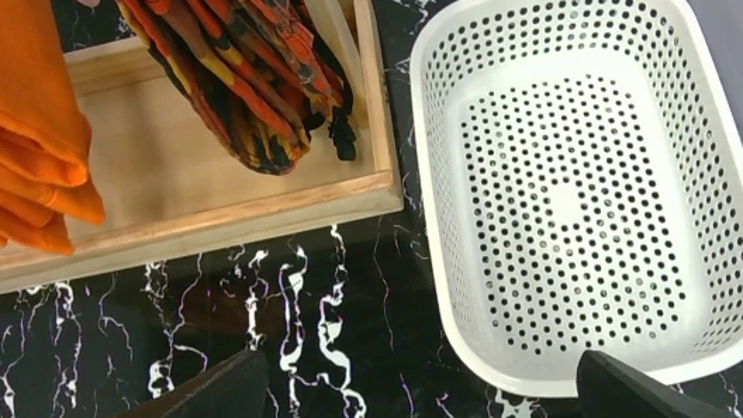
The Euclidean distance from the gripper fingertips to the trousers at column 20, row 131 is 381 mm.
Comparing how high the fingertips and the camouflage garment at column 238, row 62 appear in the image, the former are lower.
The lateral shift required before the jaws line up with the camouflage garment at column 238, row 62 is 112 mm to the left.
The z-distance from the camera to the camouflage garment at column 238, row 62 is 336 mm.
